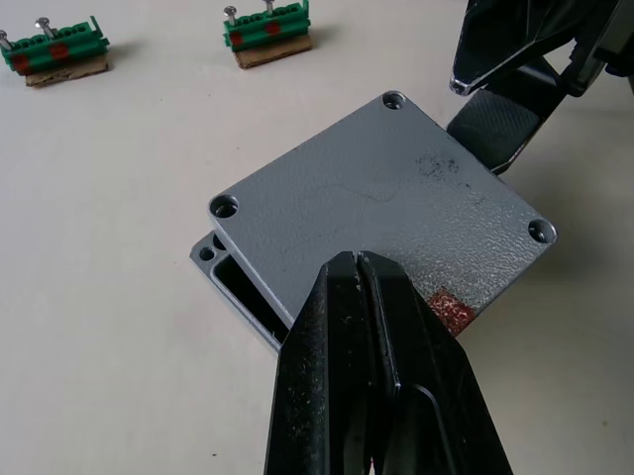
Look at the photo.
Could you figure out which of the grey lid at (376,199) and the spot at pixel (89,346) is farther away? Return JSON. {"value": "spot at pixel (89,346)"}
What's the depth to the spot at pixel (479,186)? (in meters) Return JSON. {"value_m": 0.119}
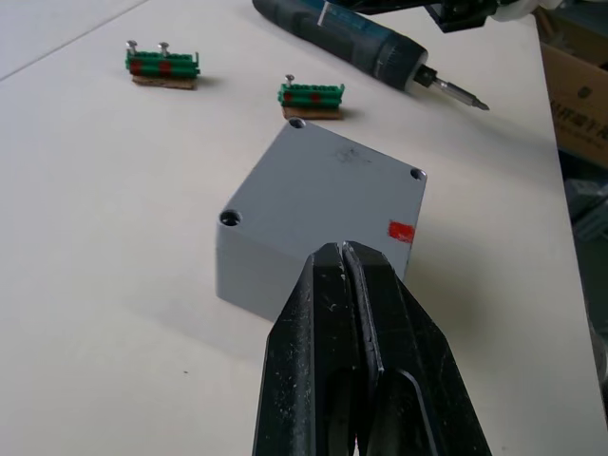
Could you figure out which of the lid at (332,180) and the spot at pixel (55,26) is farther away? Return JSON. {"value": "spot at pixel (55,26)"}
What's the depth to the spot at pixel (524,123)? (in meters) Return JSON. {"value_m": 0.341}
